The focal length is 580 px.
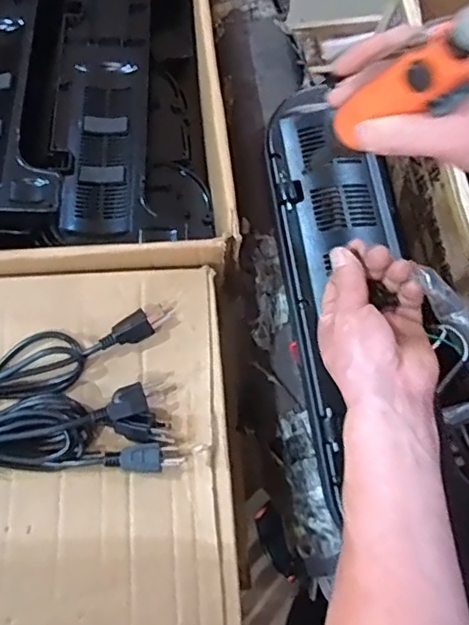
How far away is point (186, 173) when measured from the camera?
0.734 meters

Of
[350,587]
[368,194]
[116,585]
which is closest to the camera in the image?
[350,587]

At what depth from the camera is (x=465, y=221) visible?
0.663m

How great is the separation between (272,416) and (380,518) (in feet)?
0.670

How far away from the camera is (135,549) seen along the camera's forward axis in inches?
20.51

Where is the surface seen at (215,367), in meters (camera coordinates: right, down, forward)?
(-0.019, 0.049, 0.549)

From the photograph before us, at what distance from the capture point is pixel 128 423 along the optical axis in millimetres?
528

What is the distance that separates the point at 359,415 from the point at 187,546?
19.4 cm

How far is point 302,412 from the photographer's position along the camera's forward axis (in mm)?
602

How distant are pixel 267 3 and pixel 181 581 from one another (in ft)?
2.147

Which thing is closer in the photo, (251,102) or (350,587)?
(350,587)

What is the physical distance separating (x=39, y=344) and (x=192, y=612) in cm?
26.2

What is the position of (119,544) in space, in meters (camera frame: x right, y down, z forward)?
(-0.101, 0.196, 0.521)

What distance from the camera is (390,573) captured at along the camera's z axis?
41.6cm

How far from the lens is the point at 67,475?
0.534 m

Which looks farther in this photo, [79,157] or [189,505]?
[79,157]

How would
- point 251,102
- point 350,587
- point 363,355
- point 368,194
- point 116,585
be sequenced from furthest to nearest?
1. point 251,102
2. point 368,194
3. point 116,585
4. point 363,355
5. point 350,587

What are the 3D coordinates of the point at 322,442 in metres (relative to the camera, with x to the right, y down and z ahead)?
(0.079, 0.115, 0.559)

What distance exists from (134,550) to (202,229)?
0.379m

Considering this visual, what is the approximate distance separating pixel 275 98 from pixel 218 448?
400 millimetres

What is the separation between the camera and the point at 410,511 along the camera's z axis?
432 mm

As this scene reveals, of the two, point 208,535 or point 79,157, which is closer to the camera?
point 208,535

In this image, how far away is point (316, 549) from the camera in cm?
58.5
